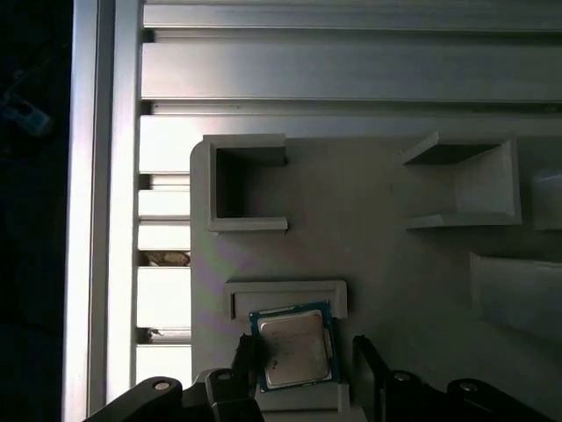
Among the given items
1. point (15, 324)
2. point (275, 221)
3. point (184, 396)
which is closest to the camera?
point (184, 396)

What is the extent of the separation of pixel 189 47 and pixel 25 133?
1.078 metres

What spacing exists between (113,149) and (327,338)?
146 mm

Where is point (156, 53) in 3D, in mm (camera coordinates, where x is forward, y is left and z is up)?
(186, 67, 87)

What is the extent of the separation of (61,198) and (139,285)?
99.0 centimetres

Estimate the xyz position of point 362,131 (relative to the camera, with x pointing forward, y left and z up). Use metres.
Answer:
(0.184, -0.043, 0.045)

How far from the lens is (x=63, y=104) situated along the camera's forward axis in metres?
1.013

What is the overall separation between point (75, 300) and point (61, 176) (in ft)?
3.245

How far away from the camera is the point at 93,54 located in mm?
184

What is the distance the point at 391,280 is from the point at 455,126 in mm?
91

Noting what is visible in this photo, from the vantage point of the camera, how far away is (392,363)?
0.171 metres

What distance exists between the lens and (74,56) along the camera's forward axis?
18.4cm

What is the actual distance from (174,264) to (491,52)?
206mm

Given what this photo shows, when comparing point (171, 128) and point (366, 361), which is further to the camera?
point (171, 128)

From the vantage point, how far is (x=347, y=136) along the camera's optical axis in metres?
0.182

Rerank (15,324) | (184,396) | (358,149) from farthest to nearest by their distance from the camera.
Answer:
(15,324) → (358,149) → (184,396)

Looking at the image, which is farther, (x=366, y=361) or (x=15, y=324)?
(x=15, y=324)

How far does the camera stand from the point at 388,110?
0.614ft

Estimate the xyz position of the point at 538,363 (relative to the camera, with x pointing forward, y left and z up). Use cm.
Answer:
(17.3, -13.0, -7.4)

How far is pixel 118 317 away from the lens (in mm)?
178

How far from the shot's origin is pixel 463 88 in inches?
7.36

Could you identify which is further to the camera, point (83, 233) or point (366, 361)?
point (83, 233)

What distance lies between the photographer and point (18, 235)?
97.9 centimetres
